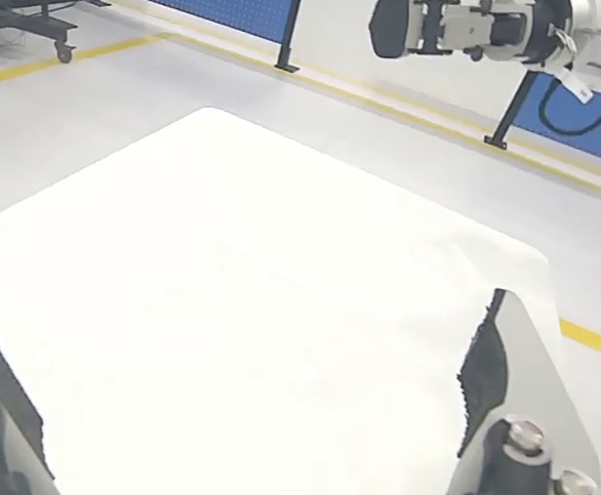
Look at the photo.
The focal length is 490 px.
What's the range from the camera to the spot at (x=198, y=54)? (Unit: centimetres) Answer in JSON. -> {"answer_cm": 309}
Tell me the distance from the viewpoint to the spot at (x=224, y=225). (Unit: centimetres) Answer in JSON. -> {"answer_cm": 57}
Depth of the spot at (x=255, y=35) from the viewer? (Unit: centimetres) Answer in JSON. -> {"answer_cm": 328}
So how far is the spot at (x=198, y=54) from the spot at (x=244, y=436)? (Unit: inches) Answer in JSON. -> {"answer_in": 123}
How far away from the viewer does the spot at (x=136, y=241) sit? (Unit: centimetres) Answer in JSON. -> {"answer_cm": 50}
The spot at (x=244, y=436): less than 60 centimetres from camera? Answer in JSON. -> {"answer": true}
